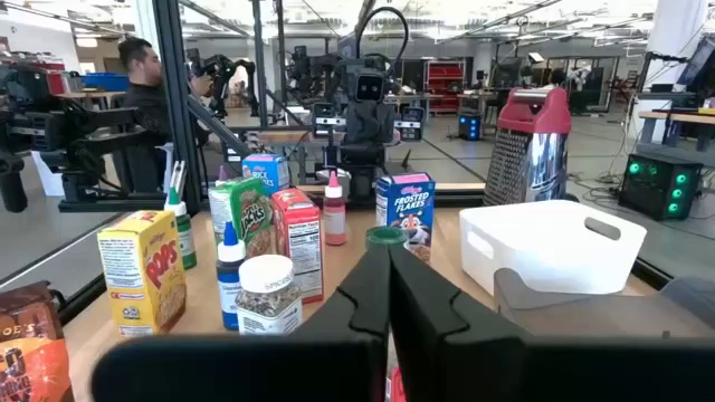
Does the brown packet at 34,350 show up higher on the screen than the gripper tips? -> No
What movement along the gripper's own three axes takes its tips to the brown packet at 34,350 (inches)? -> 9 inches left, 5 inches down and 4 inches forward
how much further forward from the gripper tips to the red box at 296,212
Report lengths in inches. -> 11 inches
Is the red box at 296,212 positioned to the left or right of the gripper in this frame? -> Left
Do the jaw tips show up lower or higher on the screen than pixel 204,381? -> Higher
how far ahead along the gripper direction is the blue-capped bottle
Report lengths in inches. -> 9 inches
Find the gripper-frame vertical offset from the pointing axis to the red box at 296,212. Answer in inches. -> 4 inches down
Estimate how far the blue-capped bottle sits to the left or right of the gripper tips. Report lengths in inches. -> 5 inches left
